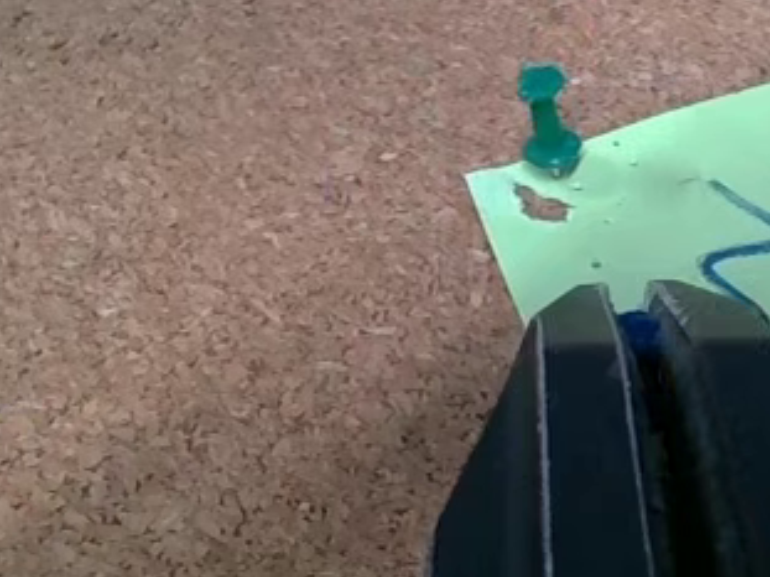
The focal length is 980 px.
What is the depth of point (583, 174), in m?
0.130
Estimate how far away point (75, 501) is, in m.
0.102
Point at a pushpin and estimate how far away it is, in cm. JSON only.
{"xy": [553, 149], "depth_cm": 12.8}
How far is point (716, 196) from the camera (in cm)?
12.6
